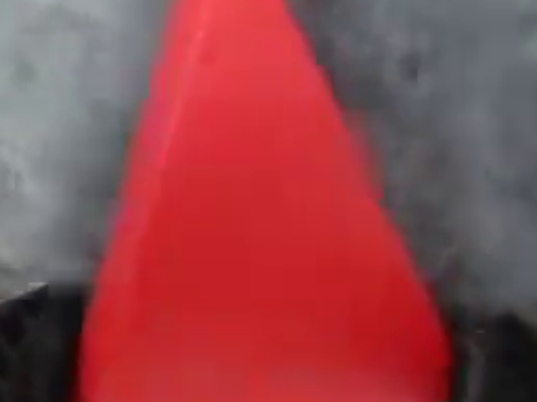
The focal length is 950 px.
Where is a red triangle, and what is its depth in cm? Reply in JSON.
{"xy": [263, 333], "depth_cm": 11.1}
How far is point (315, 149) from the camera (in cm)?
10.3
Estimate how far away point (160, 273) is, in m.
0.105
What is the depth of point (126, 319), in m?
0.107
